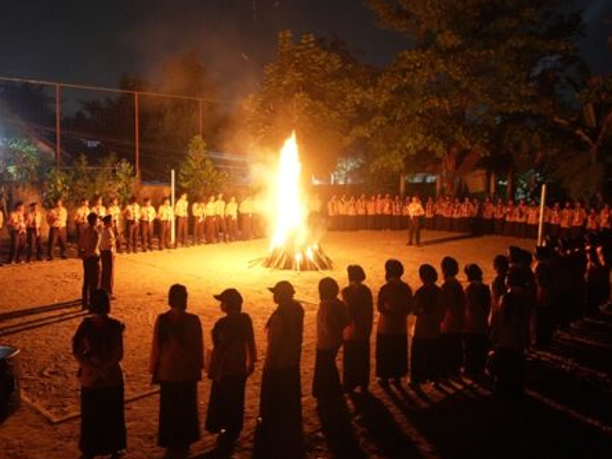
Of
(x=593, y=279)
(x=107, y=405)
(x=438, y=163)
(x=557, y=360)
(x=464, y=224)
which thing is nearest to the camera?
(x=107, y=405)

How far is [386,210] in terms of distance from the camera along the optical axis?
2853 centimetres

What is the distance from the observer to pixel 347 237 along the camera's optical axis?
2583cm

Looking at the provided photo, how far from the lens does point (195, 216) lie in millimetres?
22580

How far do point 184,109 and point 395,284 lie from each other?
30899 mm

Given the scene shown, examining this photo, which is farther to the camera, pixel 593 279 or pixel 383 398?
pixel 593 279

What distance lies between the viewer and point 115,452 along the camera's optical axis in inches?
222

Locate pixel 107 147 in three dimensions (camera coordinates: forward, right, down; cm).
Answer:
(3655, -1276, -527)

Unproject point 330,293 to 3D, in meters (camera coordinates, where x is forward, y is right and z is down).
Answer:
(7.01, 0.30, 0.78)

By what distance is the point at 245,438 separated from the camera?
6.18 metres

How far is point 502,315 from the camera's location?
7397mm

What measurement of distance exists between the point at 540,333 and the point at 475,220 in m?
18.4

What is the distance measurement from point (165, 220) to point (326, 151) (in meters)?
14.1

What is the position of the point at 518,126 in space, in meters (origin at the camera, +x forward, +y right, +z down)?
(27.16, 9.89, -4.80)

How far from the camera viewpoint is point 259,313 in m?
11.9

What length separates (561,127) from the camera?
27.1 meters

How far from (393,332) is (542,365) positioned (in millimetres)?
2895

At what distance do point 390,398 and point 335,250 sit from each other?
14.0 meters

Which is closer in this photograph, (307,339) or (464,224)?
(307,339)

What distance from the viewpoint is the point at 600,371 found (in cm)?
882

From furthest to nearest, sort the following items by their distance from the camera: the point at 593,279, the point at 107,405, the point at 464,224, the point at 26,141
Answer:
the point at 464,224, the point at 26,141, the point at 593,279, the point at 107,405

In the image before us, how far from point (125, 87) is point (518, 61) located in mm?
25154
